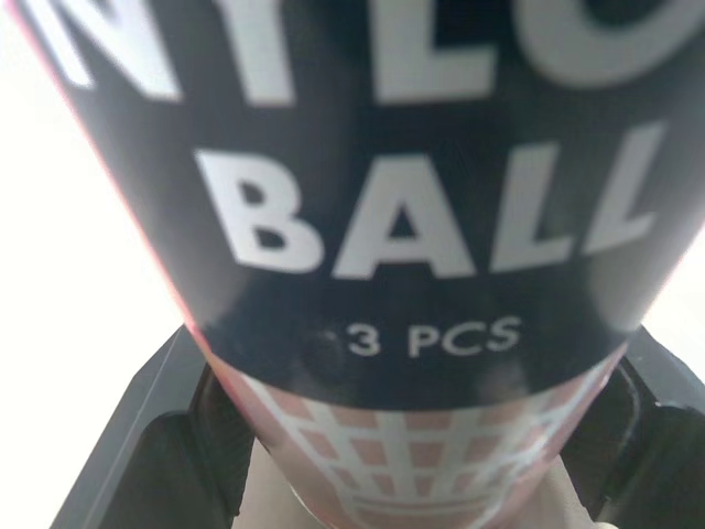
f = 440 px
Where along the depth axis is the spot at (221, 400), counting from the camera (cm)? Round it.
Looks like 6 cm.

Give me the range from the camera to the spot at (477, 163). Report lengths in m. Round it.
0.04 m.

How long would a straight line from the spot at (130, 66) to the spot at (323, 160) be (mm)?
Roughly 18 mm.

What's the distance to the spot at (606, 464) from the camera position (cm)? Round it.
It's roughly 6 cm from the lens.

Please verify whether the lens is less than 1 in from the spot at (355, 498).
No

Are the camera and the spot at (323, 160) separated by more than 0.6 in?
Yes

